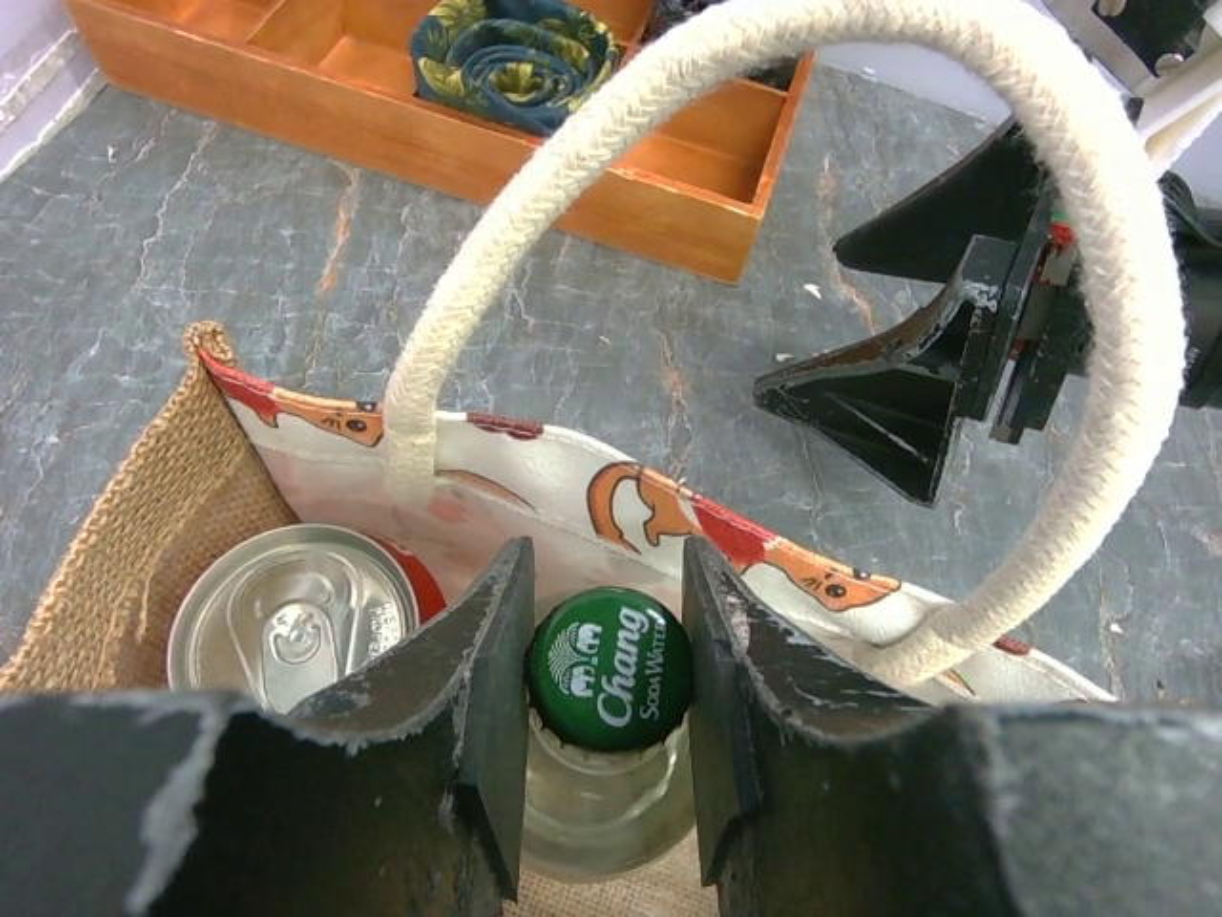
closer: the green cap or the cream-white looped handle ... cream-white looped handle
estimated width of the green cap (centimeters) ... 1.9
